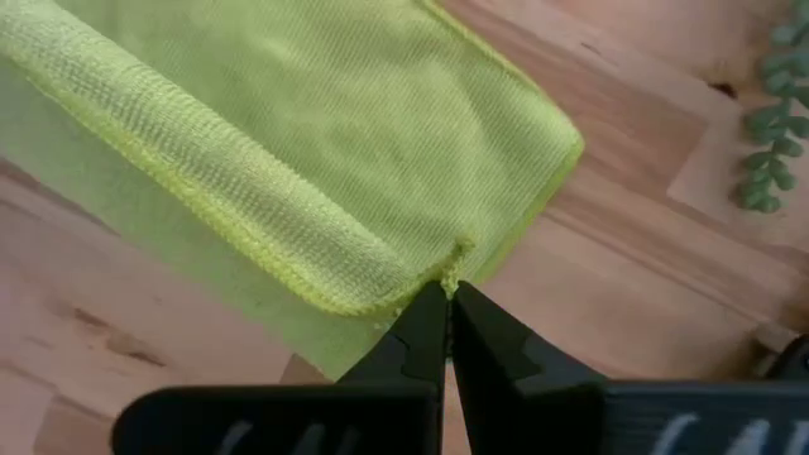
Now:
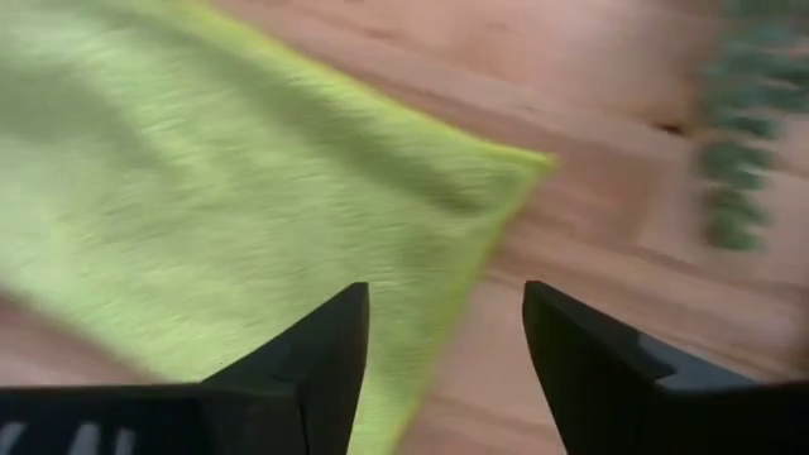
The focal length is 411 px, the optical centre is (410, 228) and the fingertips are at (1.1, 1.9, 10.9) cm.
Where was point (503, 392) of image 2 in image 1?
[540, 314]
